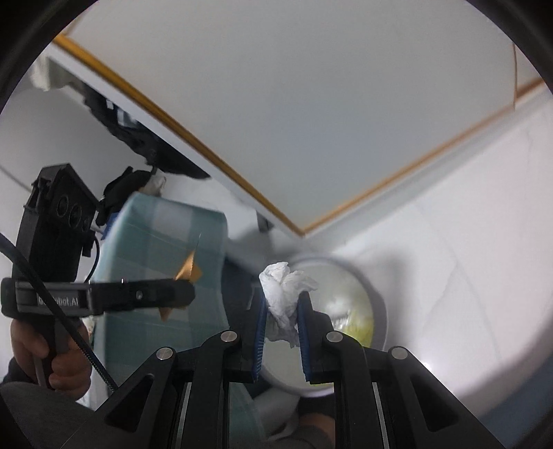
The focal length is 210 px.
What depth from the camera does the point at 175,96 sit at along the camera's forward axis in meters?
0.166

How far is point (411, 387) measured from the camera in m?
0.050

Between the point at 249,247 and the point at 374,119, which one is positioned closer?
the point at 374,119

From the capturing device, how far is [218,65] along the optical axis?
0.508 feet

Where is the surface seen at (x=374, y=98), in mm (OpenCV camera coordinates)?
(125, -189, 220)

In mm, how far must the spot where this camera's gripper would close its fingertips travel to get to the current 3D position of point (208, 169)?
203

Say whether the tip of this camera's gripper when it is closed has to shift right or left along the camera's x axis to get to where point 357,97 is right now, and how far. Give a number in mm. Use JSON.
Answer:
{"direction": "right", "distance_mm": 96}

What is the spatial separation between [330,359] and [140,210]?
0.335 m

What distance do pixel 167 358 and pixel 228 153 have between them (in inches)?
9.38

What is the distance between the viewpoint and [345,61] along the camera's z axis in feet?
0.570

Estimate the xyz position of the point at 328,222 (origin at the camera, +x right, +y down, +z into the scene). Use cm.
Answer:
(9.1, -3.4, 40.3)

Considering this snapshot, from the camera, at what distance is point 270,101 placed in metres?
0.204

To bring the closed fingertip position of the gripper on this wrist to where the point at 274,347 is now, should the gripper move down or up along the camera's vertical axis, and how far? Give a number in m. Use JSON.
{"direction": "down", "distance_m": 0.125}

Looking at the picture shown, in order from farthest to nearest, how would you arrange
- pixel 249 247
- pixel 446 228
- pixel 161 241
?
pixel 249 247
pixel 446 228
pixel 161 241

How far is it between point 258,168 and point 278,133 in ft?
0.186

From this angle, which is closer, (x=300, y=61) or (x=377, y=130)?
(x=300, y=61)

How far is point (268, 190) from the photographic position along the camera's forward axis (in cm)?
31.3

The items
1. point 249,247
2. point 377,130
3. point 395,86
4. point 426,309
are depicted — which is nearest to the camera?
point 395,86

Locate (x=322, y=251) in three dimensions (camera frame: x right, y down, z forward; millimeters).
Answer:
(97, 28, 492)

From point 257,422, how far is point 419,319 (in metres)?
0.339

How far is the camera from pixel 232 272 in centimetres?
43.5

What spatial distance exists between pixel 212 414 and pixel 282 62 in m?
0.269

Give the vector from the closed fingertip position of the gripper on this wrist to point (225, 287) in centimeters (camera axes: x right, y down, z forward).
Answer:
(-11.0, 5.5, 27.2)

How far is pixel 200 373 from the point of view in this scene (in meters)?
0.061

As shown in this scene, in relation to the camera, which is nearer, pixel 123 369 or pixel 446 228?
pixel 123 369

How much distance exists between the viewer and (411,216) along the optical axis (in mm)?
420

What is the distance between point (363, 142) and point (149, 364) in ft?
1.109
